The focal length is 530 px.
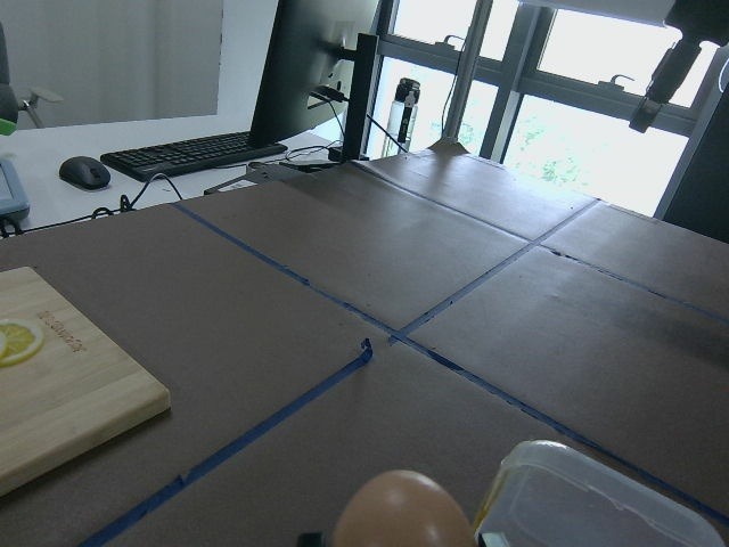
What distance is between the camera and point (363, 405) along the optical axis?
458 mm

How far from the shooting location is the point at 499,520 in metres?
0.272

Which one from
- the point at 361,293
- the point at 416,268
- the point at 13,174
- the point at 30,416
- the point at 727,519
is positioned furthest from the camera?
the point at 13,174

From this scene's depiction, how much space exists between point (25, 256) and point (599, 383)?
623 mm

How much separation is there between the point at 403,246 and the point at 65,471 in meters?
0.514

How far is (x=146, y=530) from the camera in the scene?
1.066 feet

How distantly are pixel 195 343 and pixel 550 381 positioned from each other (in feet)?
1.152

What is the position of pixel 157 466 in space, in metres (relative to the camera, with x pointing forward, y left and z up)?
(0.366, 0.143, -0.132)

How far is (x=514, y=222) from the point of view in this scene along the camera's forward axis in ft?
3.080

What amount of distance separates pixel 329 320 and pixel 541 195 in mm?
724

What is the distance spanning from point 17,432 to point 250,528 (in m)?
0.169

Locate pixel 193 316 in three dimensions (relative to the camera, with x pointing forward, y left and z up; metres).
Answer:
(0.527, 0.171, -0.039)

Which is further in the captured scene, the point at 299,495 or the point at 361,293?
the point at 361,293

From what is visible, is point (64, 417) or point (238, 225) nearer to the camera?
point (64, 417)

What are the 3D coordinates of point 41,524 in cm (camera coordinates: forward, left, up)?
(31.5, 19.4, -14.9)

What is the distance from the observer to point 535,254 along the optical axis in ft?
2.706

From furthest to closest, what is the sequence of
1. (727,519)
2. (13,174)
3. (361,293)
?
(13,174), (361,293), (727,519)

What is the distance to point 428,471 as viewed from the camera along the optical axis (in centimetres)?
40.6

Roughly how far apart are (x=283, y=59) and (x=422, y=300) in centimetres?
50.4

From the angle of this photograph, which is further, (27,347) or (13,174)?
(13,174)

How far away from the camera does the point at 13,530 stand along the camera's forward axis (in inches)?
12.16

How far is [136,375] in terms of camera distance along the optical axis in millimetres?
418

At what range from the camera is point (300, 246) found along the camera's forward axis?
2.310 ft
